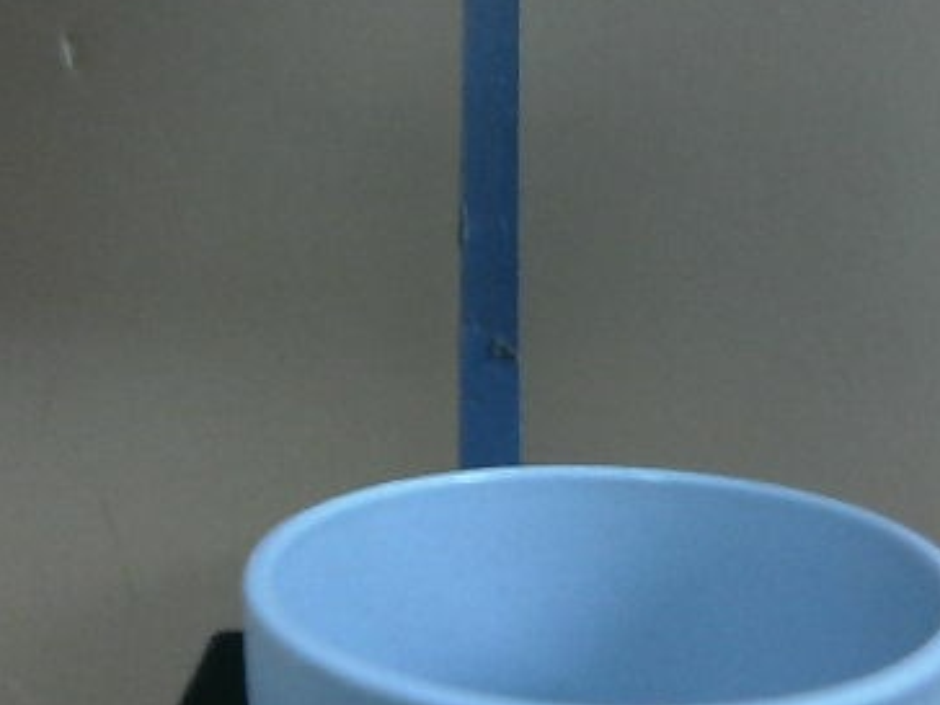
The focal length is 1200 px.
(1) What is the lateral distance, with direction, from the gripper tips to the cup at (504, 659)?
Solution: left: 0.4in
